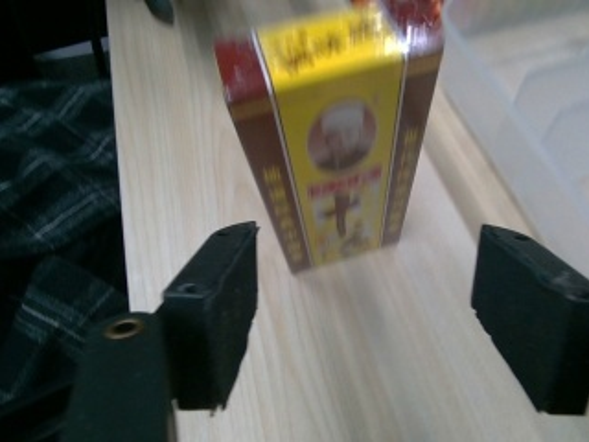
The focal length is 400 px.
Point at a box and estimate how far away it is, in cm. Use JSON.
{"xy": [328, 74], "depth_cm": 10.3}
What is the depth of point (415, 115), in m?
0.126
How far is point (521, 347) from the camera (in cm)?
8.2
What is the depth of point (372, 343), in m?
0.185
